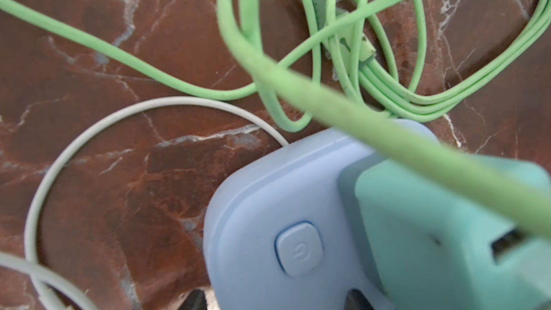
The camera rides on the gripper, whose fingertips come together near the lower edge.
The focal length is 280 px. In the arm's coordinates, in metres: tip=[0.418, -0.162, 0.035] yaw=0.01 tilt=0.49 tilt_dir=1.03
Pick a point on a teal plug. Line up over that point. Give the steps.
Teal plug: at (457, 244)
Where the gripper would land: (273, 308)
Gap right in the picture ≈ 0.022 m
Gap up in the picture ≈ 0.036 m
Picture right, in the arm's axes = (cos(yaw), sin(yaw)) = (cos(0.01), sin(0.01)) = (1.000, 0.010)
Picture up, in the arm's axes = (-sin(yaw), cos(yaw)) = (-0.010, 1.000)
Move = gap right · picture right + gap up · picture up = 0.022 · (1.000, 0.010) + 0.036 · (-0.010, 1.000) = (0.022, 0.036) m
New position = tip + move = (0.418, -0.162) + (0.022, 0.036) = (0.440, -0.126) m
Length of the move = √(0.022² + 0.036²) = 0.042 m
Lined up to begin with (within 0.02 m)? 0.042 ≥ 0.02, so no
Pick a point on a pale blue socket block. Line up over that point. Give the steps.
Pale blue socket block: at (266, 244)
Where the gripper would land: (273, 308)
Gap right in the picture ≈ -0.004 m
Gap up in the picture ≈ 0.023 m
Picture right, in the arm's axes = (cos(yaw), sin(yaw)) = (cos(0.01), sin(0.01)) = (1.000, 0.010)
Picture up, in the arm's axes = (-sin(yaw), cos(yaw)) = (-0.010, 1.000)
Move = gap right · picture right + gap up · picture up = -0.004 · (1.000, 0.010) + 0.023 · (-0.010, 1.000) = (-0.004, 0.023) m
New position = tip + move = (0.418, -0.162) + (-0.004, 0.023) = (0.414, -0.139) m
Length of the move = √((-0.004)² + 0.023²) = 0.023 m
Lined up to begin with (within 0.02 m)? 0.023 ≥ 0.02, so no
